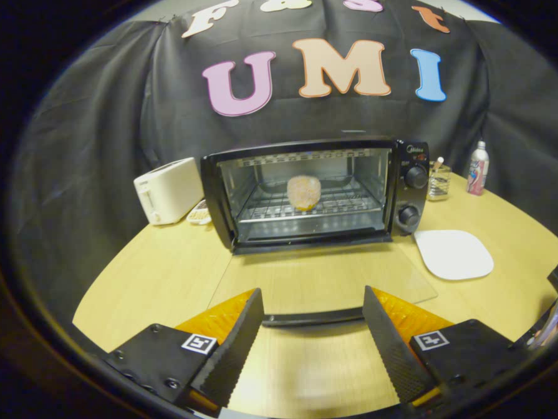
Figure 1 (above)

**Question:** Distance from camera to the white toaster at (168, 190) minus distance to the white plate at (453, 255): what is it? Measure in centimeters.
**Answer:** 24.2 cm

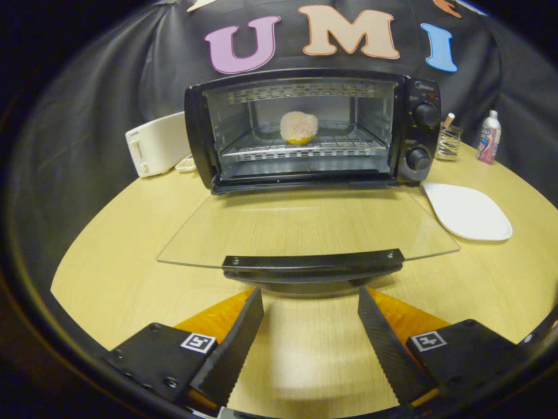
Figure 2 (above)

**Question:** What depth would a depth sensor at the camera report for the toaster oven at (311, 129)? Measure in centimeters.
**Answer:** 26.8 cm

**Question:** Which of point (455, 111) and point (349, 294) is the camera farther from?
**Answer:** Point (455, 111)

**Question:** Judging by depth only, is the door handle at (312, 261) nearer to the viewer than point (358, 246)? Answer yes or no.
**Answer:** Yes

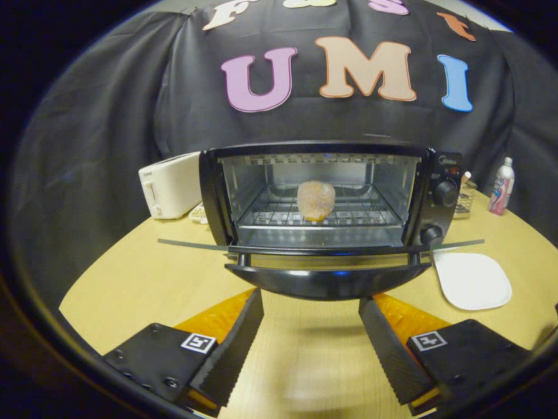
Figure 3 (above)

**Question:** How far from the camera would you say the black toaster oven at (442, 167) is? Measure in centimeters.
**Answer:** 18.0 cm

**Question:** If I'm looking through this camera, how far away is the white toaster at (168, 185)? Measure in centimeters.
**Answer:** 45.3 cm

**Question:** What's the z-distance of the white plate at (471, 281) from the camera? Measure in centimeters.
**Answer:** 18.0 cm

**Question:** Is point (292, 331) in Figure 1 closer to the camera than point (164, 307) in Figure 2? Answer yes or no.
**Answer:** No

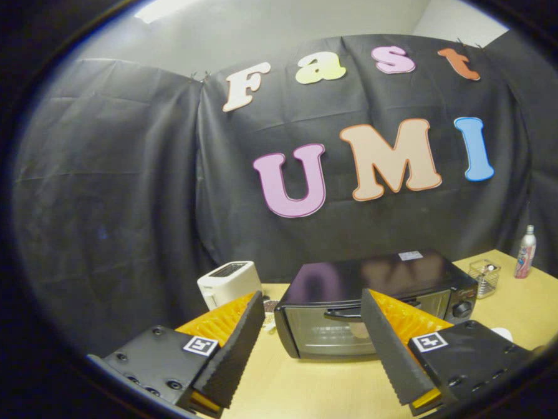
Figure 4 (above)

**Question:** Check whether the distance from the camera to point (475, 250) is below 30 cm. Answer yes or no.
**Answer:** No

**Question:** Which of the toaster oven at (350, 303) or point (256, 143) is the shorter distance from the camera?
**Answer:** The toaster oven at (350, 303)

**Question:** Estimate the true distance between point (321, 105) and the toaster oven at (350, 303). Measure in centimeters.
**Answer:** 79.6 cm

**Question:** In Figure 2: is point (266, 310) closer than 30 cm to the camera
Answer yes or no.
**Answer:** Yes

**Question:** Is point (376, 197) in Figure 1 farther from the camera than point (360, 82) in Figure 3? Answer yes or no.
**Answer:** No

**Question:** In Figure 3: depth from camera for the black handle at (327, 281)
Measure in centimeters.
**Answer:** 9.7 cm

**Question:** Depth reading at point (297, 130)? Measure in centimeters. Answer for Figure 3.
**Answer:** 66.2 cm

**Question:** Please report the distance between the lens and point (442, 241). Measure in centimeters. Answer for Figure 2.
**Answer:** 17.7 cm

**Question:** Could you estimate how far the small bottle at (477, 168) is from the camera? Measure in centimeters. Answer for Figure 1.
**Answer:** 39.2 cm

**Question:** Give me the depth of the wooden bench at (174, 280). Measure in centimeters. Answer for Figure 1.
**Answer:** 30.2 cm

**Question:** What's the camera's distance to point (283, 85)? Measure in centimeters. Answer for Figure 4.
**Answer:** 77.3 cm

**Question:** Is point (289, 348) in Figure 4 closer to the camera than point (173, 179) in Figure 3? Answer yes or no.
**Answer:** Yes

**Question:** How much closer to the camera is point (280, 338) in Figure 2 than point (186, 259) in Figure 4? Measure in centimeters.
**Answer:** 71.1 cm

